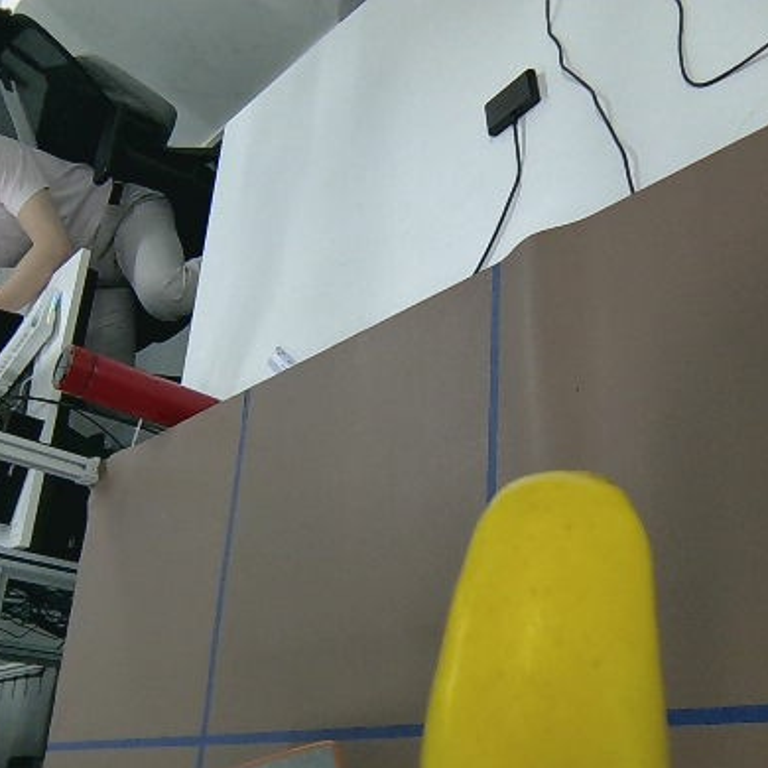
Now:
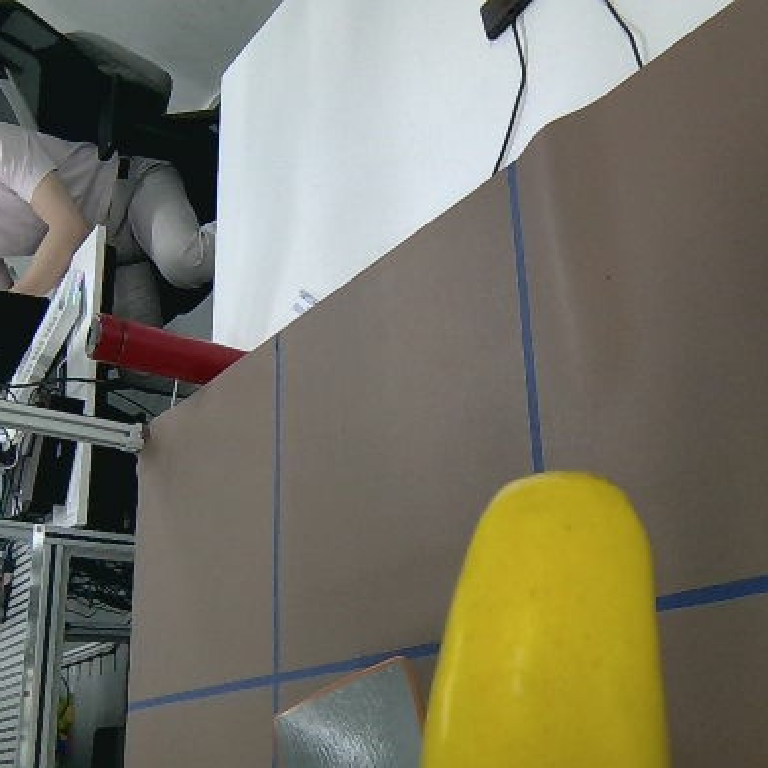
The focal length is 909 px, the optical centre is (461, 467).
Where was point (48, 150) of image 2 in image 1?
[42, 167]
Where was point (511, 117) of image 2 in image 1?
[500, 217]
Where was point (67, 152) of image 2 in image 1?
[62, 172]
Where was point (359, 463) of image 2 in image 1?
[314, 533]
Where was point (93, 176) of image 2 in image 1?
[84, 198]
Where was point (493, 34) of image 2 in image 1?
[494, 131]
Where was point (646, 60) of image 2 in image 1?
[638, 186]
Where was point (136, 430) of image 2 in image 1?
[93, 464]
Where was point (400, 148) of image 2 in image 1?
[392, 224]
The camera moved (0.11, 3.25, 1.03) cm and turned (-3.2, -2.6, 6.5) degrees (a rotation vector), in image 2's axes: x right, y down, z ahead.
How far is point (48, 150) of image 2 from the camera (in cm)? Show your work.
Match in image 1: (42, 167)
Lens distortion: small
Corrected for the turn = (42, 167) rotated by (3.2, 2.6, -6.5) degrees = (50, 164)
Shift in y = 164 - 150 = 14 px
Pixels from centre = 164 - 467 = -303 px
Depth = (focal length * move down - pixels from centre * move ahead) / shift = (909 * 3.25 - (-303) * 1.03) / 14 = (2954.25 - (-312.09)) / 14 = 3266.34 / 14 = 233.3 cm
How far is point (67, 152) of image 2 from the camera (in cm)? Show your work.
Match in image 1: (62, 172)
Lens distortion: small
Corrected for the turn = (62, 172) rotated by (3.2, 2.6, -6.5) degrees = (70, 166)
Shift in y = 166 - 152 = 14 px
Pixels from centre = 166 - 467 = -301 px
Depth = (focal length * move down - pixels from centre * move ahead) / shift = (909 * 3.25 - (-301) * 1.03) / 14 = (2954.25 - (-310.03)) / 14 = 3264.28 / 14 = 233.2 cm
